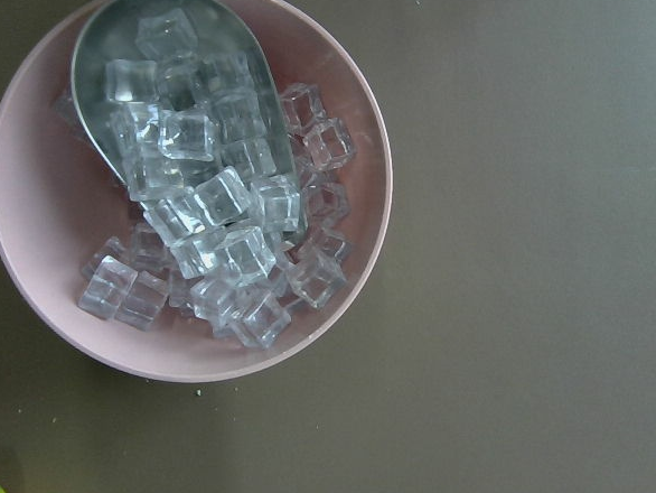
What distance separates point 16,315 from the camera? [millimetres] It's roughly 345 mm from the lens.
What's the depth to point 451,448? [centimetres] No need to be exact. Close to 36 cm.
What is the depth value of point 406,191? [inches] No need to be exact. That's 14 in.
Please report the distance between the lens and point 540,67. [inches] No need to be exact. Looks like 14 in.
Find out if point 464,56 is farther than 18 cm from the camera Yes
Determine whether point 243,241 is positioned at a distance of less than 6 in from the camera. No
